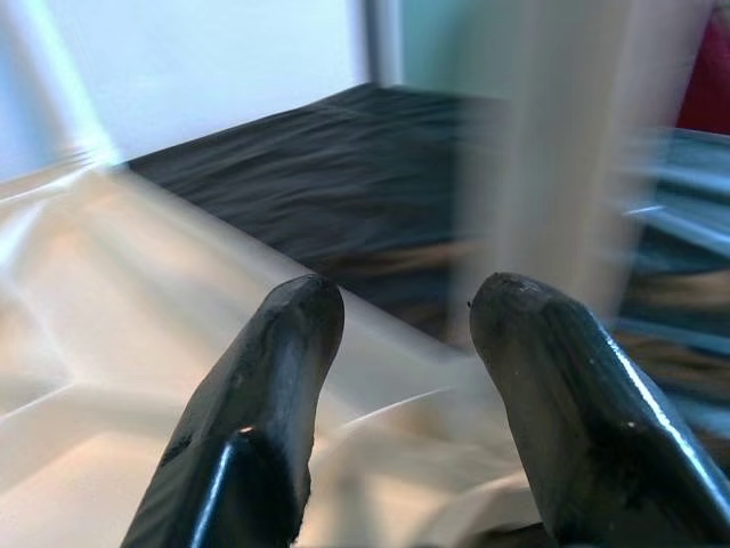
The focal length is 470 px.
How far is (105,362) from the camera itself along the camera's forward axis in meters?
0.223

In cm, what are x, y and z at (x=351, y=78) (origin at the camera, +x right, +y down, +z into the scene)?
(-3.3, -33.9, 79.9)

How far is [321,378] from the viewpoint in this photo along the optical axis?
89 millimetres

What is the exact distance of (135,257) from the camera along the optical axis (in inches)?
12.06

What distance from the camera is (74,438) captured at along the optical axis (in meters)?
0.192

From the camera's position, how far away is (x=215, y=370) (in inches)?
2.71

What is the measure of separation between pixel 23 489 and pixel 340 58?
2.458ft

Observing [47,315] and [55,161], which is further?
[55,161]

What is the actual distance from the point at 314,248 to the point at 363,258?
1.50 inches

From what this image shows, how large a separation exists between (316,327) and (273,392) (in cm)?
2.3

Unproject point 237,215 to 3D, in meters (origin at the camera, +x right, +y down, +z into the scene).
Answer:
(-0.110, -0.048, 0.379)

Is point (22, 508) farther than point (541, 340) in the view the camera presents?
Yes

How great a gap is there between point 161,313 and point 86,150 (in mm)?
259

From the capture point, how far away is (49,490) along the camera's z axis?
178 mm

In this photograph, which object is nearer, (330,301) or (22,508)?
(330,301)

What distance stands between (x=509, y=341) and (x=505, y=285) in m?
0.013

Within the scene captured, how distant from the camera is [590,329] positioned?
0.068 metres

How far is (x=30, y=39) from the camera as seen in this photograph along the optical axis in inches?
14.78

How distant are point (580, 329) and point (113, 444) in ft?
0.646

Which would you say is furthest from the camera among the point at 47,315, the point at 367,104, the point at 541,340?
the point at 367,104

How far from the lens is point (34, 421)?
18.8 centimetres

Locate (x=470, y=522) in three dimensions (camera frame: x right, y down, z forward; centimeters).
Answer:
(3.3, 8.3, 15.2)

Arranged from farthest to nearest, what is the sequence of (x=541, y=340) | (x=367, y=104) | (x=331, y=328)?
(x=367, y=104) → (x=331, y=328) → (x=541, y=340)
